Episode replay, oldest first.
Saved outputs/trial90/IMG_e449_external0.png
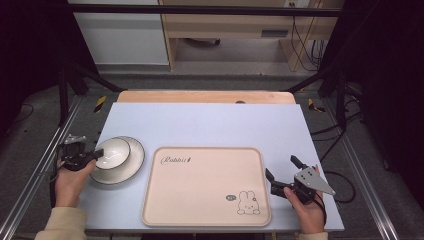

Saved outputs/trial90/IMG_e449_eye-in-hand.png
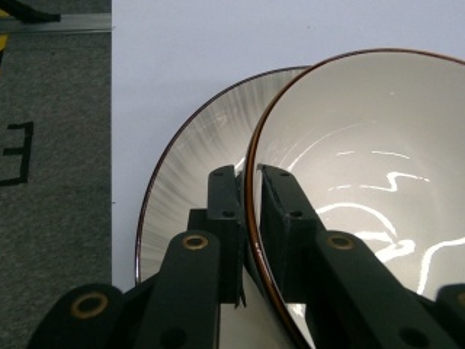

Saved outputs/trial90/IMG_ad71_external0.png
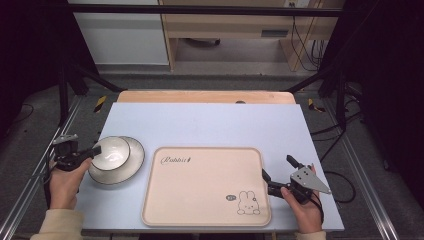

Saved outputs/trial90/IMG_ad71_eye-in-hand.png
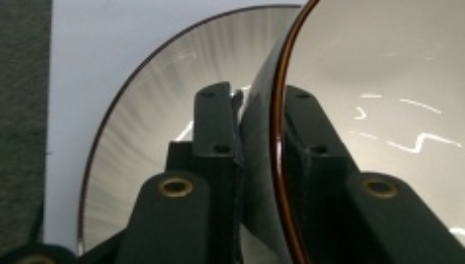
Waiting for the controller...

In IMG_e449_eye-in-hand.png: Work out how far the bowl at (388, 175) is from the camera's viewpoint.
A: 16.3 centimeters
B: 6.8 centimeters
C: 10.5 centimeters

A

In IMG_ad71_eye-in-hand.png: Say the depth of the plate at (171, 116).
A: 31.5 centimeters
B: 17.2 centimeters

B

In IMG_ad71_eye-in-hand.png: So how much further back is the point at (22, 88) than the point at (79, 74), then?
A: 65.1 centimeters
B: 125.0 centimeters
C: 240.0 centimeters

A

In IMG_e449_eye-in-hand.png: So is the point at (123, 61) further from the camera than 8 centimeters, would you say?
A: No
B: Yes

B

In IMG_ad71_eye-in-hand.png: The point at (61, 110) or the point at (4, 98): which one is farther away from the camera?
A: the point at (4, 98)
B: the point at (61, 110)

A

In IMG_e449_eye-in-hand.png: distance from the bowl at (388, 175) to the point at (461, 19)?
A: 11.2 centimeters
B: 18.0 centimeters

B

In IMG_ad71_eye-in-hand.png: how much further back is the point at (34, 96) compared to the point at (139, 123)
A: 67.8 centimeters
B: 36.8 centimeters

A

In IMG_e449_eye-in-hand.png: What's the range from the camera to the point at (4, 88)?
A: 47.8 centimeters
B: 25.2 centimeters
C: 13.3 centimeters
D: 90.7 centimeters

D

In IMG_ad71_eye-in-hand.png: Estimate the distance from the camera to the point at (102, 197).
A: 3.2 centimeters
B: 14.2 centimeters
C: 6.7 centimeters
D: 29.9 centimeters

B

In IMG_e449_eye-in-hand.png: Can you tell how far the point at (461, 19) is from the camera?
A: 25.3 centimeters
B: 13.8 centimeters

A

